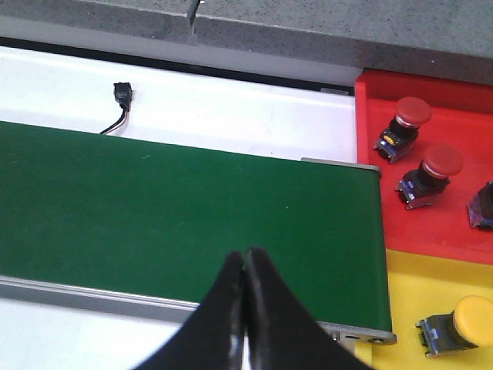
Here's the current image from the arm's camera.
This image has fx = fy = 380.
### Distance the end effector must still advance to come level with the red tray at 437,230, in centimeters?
Roughly 26.6 cm

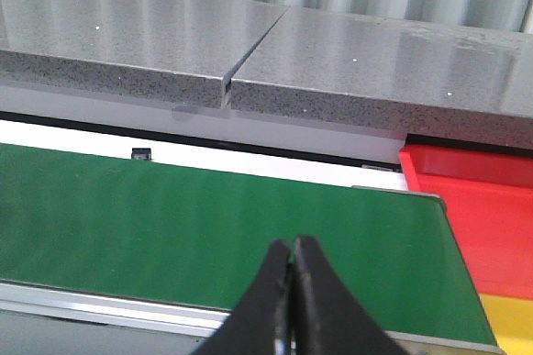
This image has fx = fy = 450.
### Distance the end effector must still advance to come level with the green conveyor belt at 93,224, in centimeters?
Roughly 16.8 cm

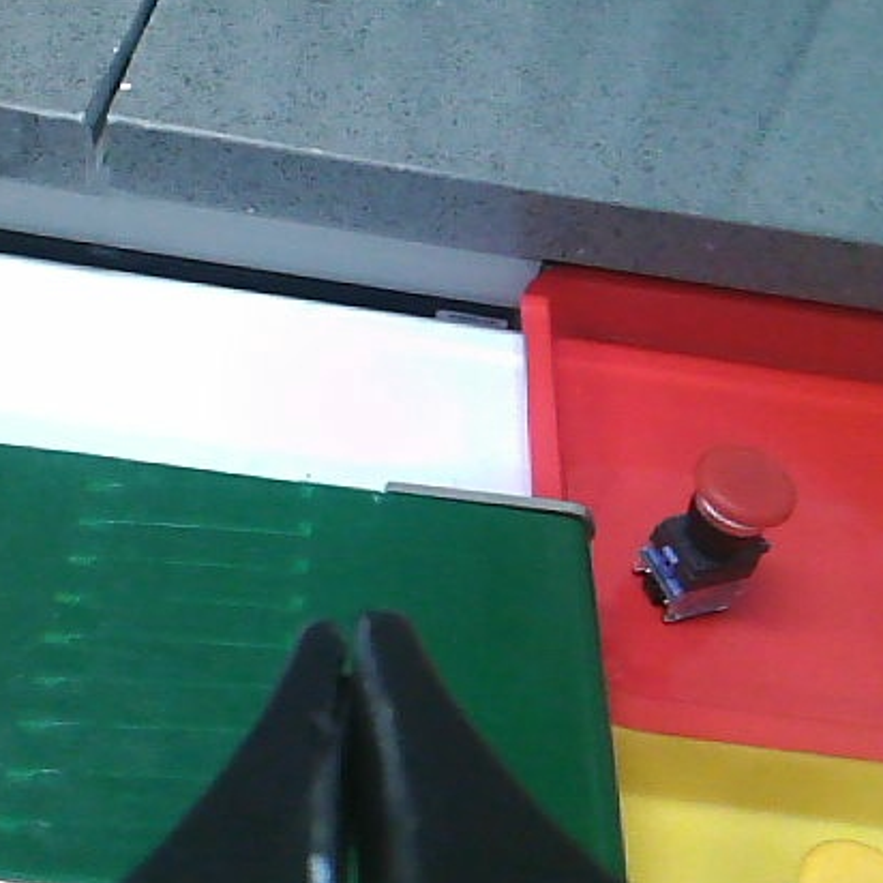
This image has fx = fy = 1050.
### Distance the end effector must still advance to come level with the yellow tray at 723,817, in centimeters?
Roughly 21.6 cm

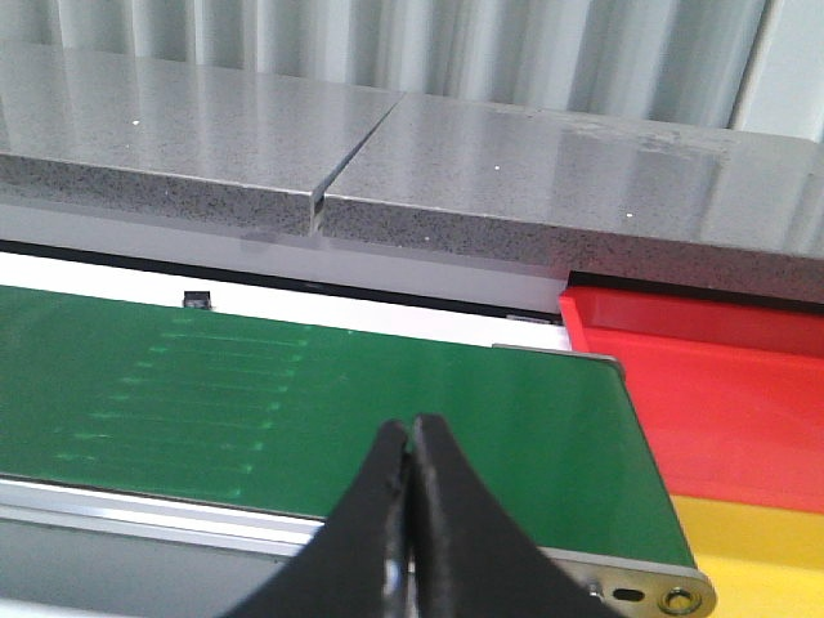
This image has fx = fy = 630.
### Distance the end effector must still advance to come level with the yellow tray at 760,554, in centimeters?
Roughly 17.0 cm

